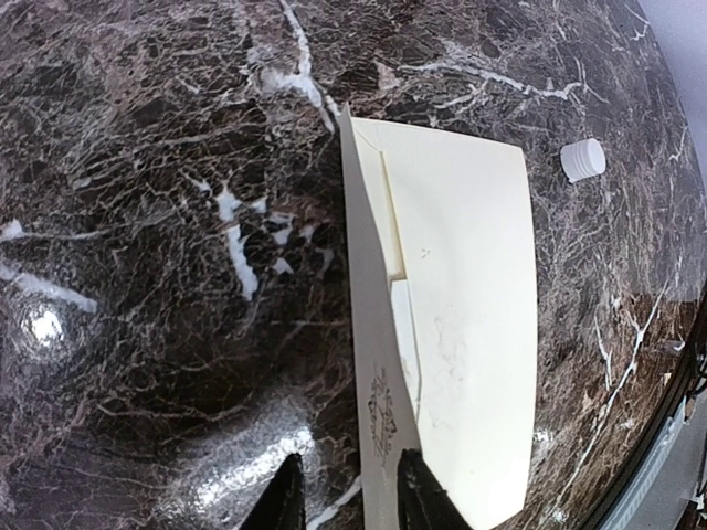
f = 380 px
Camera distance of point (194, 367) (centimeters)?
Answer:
Point (194, 367) sits about 12.0 centimeters away.
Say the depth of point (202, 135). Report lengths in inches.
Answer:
About 4.8 inches from the camera.
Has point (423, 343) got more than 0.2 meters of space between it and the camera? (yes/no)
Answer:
no
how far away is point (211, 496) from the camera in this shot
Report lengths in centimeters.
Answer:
It's 11.9 centimeters away.
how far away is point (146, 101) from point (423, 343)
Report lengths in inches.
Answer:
About 5.7 inches.
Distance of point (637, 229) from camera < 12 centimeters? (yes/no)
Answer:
no
